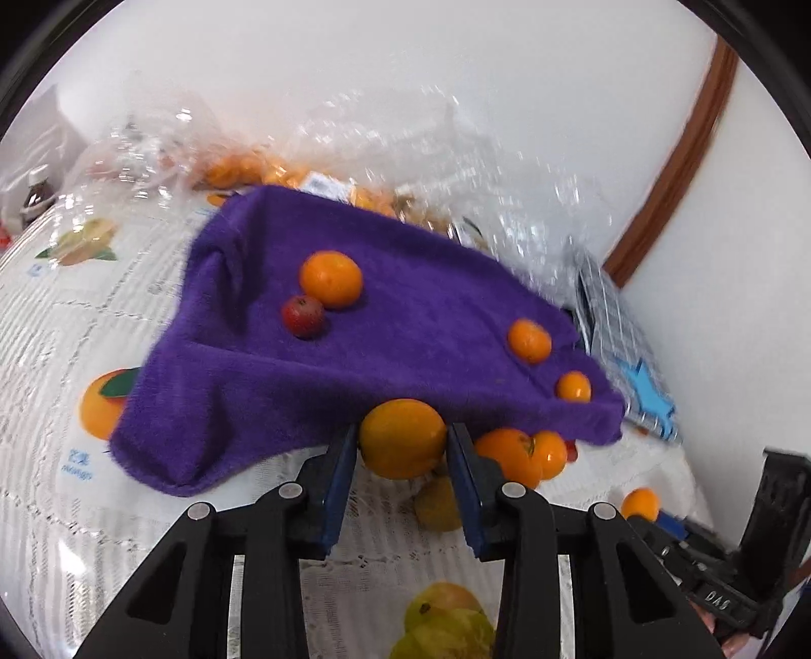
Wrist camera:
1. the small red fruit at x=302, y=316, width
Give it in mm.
Approximately 24 millimeters.
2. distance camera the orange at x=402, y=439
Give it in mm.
Approximately 111 millimeters.
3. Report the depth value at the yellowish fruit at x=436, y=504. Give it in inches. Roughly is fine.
Approximately 5 inches.
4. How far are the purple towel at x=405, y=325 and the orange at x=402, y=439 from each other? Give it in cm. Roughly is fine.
Approximately 13 centimeters.
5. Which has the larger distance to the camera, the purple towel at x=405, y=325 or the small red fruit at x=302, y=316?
The purple towel.
